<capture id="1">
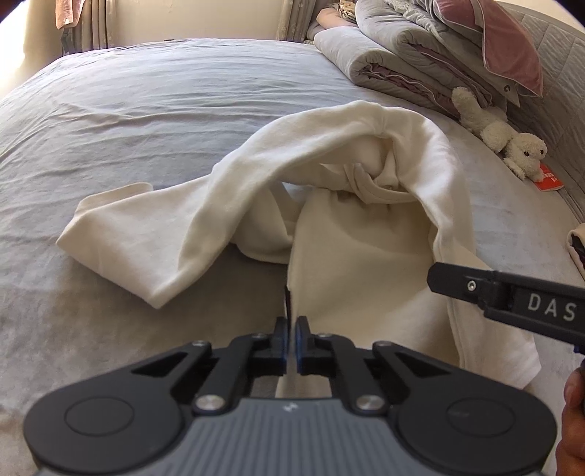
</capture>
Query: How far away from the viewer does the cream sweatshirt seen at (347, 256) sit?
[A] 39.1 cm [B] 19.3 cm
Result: B
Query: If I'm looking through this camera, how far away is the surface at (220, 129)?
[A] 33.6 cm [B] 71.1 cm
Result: A
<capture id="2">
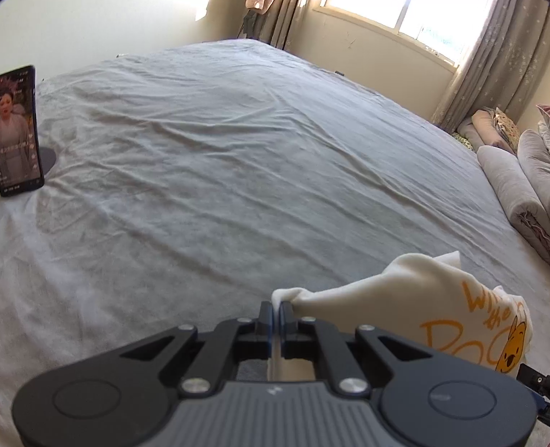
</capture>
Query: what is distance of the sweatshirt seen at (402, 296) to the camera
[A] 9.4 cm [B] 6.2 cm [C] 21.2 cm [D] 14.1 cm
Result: D
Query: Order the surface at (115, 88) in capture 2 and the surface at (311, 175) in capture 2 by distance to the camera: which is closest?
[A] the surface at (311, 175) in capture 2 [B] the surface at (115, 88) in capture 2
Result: A
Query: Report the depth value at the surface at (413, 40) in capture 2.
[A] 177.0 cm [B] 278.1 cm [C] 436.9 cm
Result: A
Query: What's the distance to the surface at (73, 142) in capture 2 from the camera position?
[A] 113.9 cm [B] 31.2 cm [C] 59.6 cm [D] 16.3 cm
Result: B
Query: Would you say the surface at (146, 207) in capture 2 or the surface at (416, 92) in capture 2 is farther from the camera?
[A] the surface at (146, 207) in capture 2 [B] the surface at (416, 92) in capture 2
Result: B
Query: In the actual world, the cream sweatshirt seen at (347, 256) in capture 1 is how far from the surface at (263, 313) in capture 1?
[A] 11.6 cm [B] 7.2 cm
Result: B
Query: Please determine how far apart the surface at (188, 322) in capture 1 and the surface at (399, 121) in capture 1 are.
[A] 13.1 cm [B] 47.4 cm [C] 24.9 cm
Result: C
